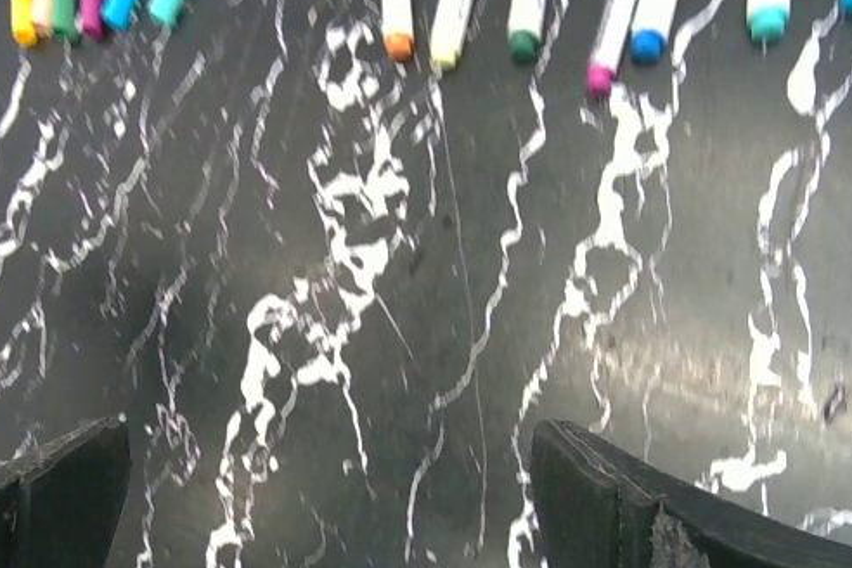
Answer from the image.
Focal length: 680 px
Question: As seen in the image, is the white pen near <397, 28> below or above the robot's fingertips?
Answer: above

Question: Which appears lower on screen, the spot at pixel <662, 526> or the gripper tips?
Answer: the spot at pixel <662, 526>

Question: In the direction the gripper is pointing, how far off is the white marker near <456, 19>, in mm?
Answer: 209 millimeters

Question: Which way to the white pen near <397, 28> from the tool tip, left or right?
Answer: right

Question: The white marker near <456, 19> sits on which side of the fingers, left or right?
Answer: right

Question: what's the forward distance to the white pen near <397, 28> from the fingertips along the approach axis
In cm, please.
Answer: 21.4 centimeters

